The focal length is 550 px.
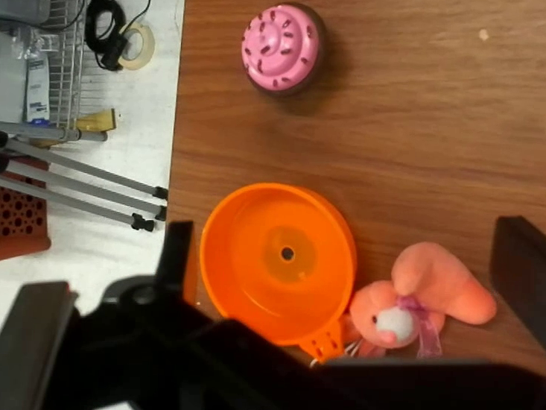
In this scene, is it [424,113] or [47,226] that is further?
[47,226]

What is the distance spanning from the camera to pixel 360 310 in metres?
0.283

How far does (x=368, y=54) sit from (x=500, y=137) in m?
0.082

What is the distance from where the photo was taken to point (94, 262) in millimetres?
1418

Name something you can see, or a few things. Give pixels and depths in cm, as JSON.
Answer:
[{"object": "coral plush animal", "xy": [437, 285], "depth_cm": 26.3}, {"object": "orange toy pan", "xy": [277, 262], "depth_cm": 31.8}, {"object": "pink-topped toy cupcake", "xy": [282, 48], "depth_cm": 27.1}]

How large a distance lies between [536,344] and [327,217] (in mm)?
116

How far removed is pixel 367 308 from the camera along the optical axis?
11.00 inches

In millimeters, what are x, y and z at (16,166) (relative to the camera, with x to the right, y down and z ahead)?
(-461, -69, 961)

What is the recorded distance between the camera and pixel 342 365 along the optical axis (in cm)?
9.9

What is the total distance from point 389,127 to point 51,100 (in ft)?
3.927

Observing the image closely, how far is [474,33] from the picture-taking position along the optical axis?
0.901 ft

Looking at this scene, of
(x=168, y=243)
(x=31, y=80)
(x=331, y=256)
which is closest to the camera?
(x=168, y=243)

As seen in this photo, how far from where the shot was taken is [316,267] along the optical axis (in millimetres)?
306

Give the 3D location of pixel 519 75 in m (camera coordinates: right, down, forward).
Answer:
(0.118, -0.062, 0.266)

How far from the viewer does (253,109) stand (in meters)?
0.335

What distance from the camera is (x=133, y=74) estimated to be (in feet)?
4.394

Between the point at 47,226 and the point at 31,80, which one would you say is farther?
the point at 47,226

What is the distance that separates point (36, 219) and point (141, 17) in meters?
0.604
